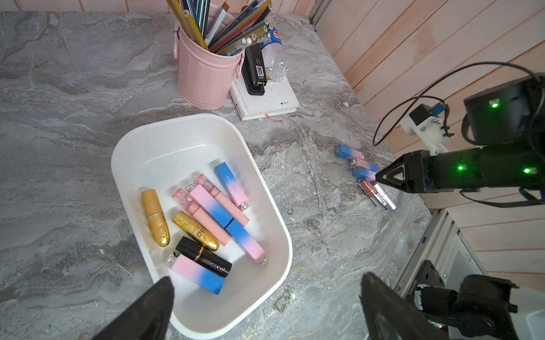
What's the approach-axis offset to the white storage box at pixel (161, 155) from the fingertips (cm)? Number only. 21.0
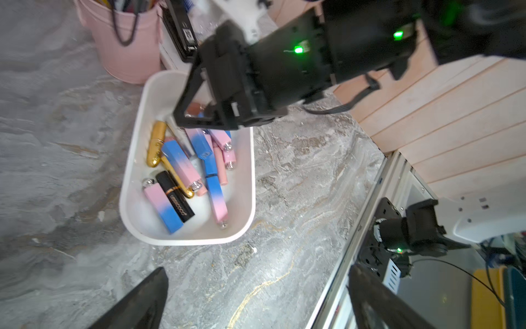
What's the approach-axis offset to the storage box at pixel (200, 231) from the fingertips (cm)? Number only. 14.8
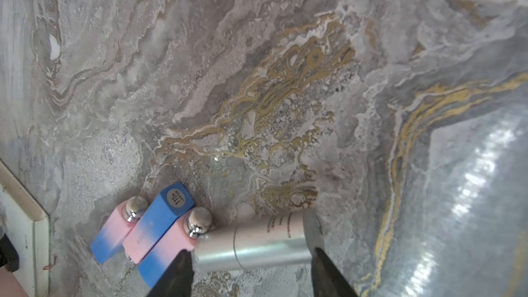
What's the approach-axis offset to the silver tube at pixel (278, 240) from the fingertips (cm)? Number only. 1.7
